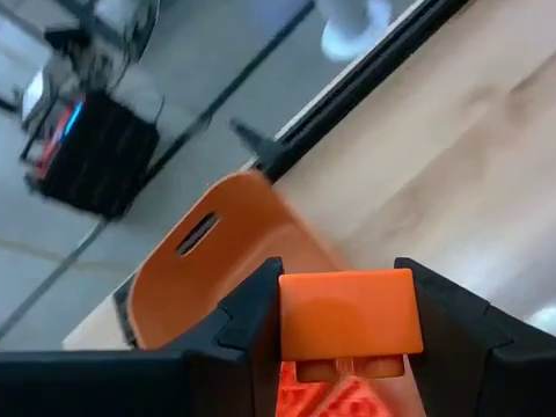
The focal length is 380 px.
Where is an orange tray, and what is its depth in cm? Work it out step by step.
Pixel: (203, 261)
Edges: (131, 287), (295, 217)
Size in the image = √((295 − 131)² + (287 − 217)²) = 178 px
Real size ≈ 13.9 cm
Depth = focal length × real size / size in the image = 380 × 13.9 / 178 = 29.7 cm
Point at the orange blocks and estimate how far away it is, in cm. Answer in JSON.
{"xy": [350, 316], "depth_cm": 8.4}
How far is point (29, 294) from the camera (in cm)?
202.9
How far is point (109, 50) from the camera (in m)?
2.574
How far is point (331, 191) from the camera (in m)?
0.329
